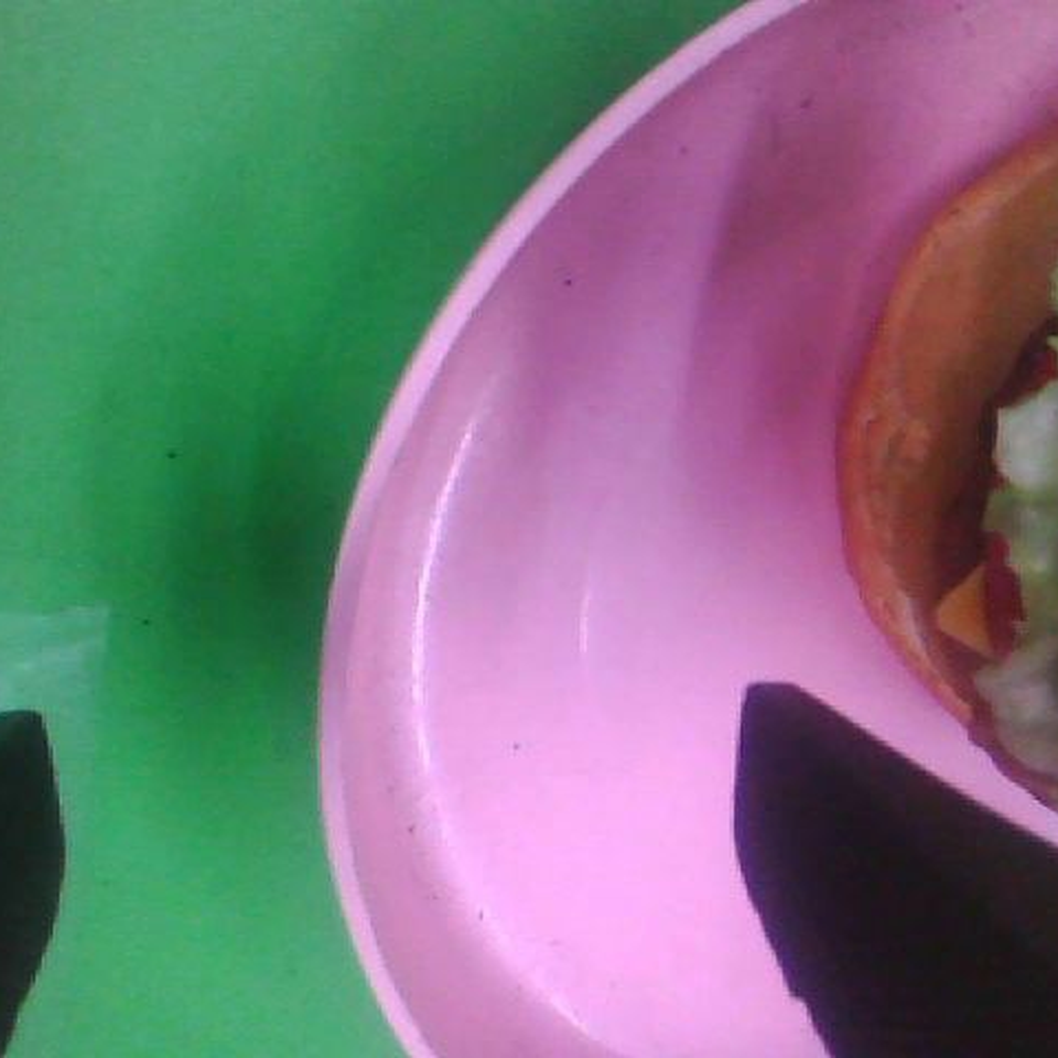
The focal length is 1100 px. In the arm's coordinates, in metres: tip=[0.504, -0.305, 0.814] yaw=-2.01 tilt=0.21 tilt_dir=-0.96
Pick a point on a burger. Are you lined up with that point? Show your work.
Burger: pixel (975, 516)
Going straight down, the gripper lands at: (342, 650)
Gap right in the picture ≈ 0.076 m
Gap up in the picture ≈ 0.025 m
Picture right, in the arm's axes = (cos(yaw), sin(yaw)) = (cos(-2.01), sin(-2.01)) = (-0.425, -0.905)
Picture up, in the arm's axes = (-sin(yaw), cos(yaw)) = (0.905, -0.425)
Move = gap right · picture right + gap up · picture up = 0.076 · (-0.425, -0.905) + 0.025 · (0.905, -0.425) = (-0.010, -0.079) m
New position = tip + move = (0.504, -0.305) + (-0.010, -0.079) = (0.494, -0.384) m
Length of the move = √((-0.010)² + (-0.079)²) = 0.080 m
Lined up (within 0.02 m)? 0.080 ≥ 0.02, so no
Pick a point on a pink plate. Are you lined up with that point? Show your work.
Pink plate: pixel (556, 728)
Going straight down, the gripper lands at: (342, 650)
Gap right in the picture ≈ 0.035 m
Gap up in the picture ≈ -0.017 m
Picture right, in the arm's axes = (cos(yaw), sin(yaw)) = (cos(-2.01), sin(-2.01)) = (-0.425, -0.905)
Picture up, in the arm's axes = (-sin(yaw), cos(yaw)) = (0.905, -0.425)
Move = gap right · picture right + gap up · picture up = 0.035 · (-0.425, -0.905) + (-0.017) · (0.905, -0.425) = (-0.030, -0.024) m
New position = tip + move = (0.504, -0.305) + (-0.030, -0.024) = (0.474, -0.329) m
Length of the move = √((-0.030)² + (-0.024)²) = 0.038 m
Lined up (within 0.02 m)? 0.038 ≥ 0.02, so no
